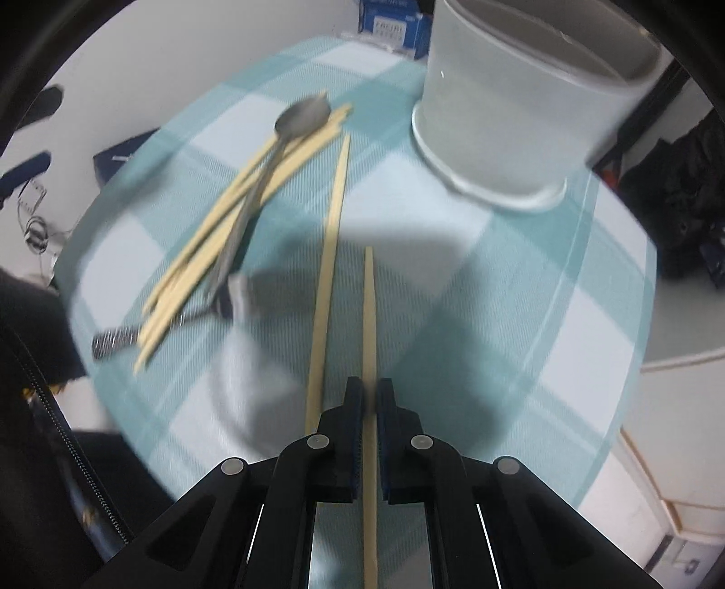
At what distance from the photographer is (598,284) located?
0.143 meters

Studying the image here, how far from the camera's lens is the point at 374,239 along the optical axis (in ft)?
0.458

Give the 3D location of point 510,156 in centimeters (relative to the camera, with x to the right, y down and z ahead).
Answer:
(6.2, -6.9, 9.8)

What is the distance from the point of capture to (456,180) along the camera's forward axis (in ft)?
0.441

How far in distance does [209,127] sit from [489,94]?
20.0 cm

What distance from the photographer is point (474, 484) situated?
0.210ft

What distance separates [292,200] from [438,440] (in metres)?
0.137

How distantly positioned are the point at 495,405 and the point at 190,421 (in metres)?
0.155

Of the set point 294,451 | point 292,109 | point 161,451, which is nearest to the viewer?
point 294,451

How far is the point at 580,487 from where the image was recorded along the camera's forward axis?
111 millimetres

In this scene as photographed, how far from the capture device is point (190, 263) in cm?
12.6

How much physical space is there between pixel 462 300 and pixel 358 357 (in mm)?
59

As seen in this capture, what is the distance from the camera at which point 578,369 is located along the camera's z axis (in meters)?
0.129

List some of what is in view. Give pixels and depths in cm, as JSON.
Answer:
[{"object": "checked tablecloth", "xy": [521, 317], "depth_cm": 13.5}]

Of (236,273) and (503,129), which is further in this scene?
(236,273)

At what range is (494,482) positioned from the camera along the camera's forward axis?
0.061m

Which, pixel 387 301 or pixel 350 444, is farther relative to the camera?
pixel 387 301

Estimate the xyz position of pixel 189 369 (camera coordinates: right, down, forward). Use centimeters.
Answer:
(-9.4, 2.9, 12.0)
